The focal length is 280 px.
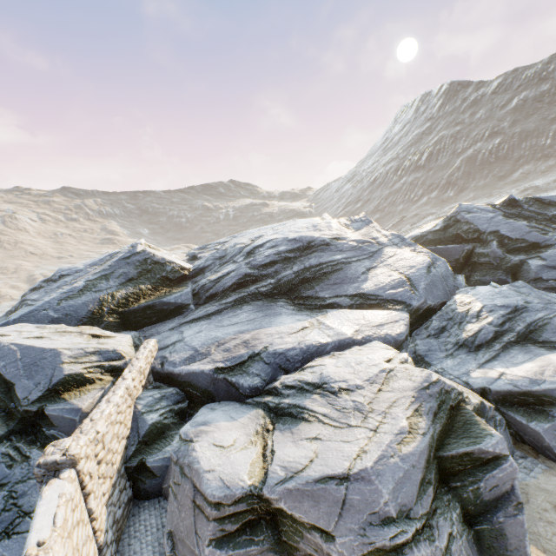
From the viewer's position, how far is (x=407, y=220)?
67.8 m

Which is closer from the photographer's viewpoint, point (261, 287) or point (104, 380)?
point (104, 380)

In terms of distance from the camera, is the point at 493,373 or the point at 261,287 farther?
the point at 261,287

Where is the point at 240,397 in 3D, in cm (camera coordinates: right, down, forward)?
(-118, 372, 865)

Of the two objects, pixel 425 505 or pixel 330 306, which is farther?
pixel 330 306

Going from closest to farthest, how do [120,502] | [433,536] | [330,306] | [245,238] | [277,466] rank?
[433,536], [277,466], [120,502], [330,306], [245,238]

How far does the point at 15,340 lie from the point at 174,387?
511 centimetres

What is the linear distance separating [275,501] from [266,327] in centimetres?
643

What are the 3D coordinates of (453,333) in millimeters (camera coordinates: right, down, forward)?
(7075, 2218, 11180)

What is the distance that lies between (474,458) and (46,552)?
7.15 m

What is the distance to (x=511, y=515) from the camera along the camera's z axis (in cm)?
521

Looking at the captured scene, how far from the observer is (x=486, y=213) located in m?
17.1

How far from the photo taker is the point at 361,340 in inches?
368

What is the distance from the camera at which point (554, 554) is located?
5680mm

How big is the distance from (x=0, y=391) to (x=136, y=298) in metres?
6.75

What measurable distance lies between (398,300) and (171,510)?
1005 cm

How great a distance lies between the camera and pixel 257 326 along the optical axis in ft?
36.6

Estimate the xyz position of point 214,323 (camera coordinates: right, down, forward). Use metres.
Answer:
(-2.85, 2.04, 12.43)

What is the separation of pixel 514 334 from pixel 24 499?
15309 mm

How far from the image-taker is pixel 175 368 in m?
9.55

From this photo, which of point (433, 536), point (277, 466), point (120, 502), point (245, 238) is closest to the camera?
point (433, 536)

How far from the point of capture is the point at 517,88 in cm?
7500

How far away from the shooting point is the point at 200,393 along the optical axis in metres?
9.39
